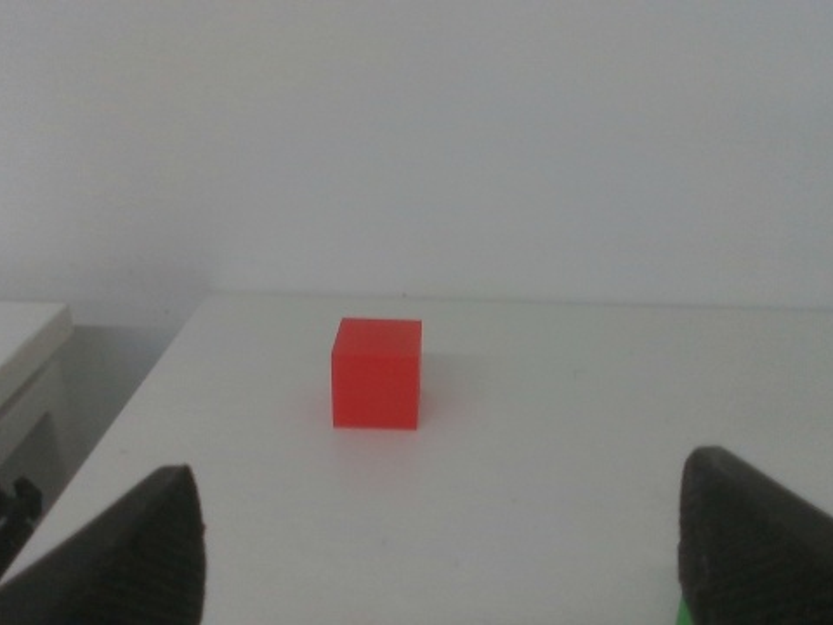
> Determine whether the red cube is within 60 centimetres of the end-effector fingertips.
Yes
